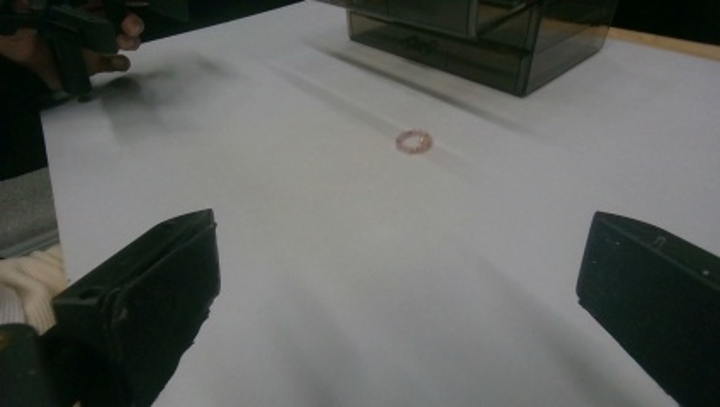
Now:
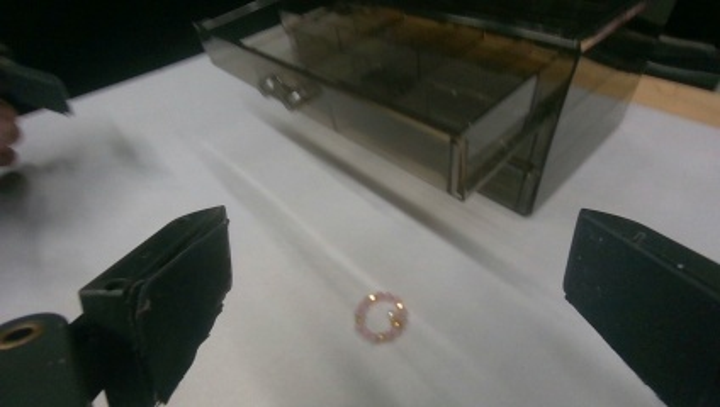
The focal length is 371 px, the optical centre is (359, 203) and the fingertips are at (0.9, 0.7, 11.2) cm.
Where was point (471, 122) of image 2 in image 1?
out of view
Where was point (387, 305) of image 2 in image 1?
[419, 136]
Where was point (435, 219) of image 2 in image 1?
[454, 99]
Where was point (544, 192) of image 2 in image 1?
[535, 78]
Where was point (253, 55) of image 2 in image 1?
out of view
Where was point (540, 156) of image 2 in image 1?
[531, 42]
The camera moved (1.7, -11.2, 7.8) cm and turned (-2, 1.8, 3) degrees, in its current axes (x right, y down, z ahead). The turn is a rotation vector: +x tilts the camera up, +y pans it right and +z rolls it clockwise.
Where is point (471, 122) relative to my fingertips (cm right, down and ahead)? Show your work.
Match in image 1: out of view, so can't triangulate
Estimated depth ≈ 13.4 cm
Right of the camera = (x - centre x) * depth / focal length = (471 - 359) * 13.4 / 371 = 4.0 cm
Down from the camera = (y - centre y) * depth / focal length = (122 - 203) * 13.4 / 371 = -2.9 cm
From the fingertips = (right, down, depth) - fingertips = (4.0, -2.9, 13.4) - (0.9, 0.7, 11.2) = (3.1, -3.6, 2.2) cm
Would the fingertips close on that exact spot? no
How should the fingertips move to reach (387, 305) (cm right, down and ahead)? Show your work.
Match in image 1: (419, 136)
Lens distortion: small
With the camera's turn undone = (419, 136) rotated by (2, -1.8, -3) degrees = (404, 120)
Parallax in y = 120 - 305 = -185 px
Pixels from centre = 120 - 203 = -83 px
Depth = (focal length * move down - pixels from centre * move ahead) / parallax = (371 * (-11.2) - (-83) * 7.8) / (-185) = (-4155.2 - (-647.4)) / (-185) = -3507.8 / (-185) = 19.0 cm
Right of the camera = (x - centre x) * depth / focal length = (387 - 359) * 19.0 / 371 = 1.4 cm
Down from the camera = (y - centre y) * depth / focal length = (305 - 203) * 19.0 / 371 = 5.2 cm
From the fingertips = (right, down, depth) - fingertips = (1.4, 5.2, 19.0) - (0.9, 0.7, 11.2) = (0.5, 4.5, 7.8) cm
Would the fingertips close on that exact spot? no
